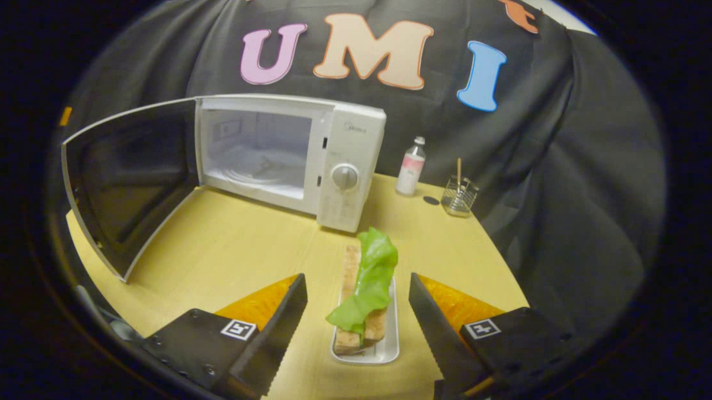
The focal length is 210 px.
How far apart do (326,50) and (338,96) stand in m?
0.20

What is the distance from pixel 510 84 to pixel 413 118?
1.403 ft

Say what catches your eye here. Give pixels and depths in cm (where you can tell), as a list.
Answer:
- floppy green lettuce leaf (367,278)
- white microwave oven (349,163): 32.4 cm
- narrow white rectangular tray (390,348)
- pale wooden bench (230,253): 29.1 cm

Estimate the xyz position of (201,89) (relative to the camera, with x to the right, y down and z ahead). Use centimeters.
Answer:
(-62.1, -49.0, 53.2)

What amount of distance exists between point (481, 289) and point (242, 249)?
45.1cm

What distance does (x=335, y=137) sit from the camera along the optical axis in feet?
0.99

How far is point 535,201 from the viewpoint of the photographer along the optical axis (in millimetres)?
631

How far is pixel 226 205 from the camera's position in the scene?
39.7 centimetres

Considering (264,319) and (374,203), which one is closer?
(264,319)

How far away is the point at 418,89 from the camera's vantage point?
54.8cm

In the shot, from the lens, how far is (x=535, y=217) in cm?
62.8

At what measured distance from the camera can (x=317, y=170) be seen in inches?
14.50

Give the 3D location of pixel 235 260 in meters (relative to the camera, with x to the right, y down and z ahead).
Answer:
(-0.196, 0.113, 0.280)

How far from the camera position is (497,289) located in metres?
0.32

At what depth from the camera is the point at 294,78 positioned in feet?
1.85

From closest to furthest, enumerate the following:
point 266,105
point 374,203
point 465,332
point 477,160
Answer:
point 465,332 < point 266,105 < point 374,203 < point 477,160

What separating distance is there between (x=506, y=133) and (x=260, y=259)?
2.813 feet

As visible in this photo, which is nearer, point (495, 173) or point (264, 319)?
point (264, 319)
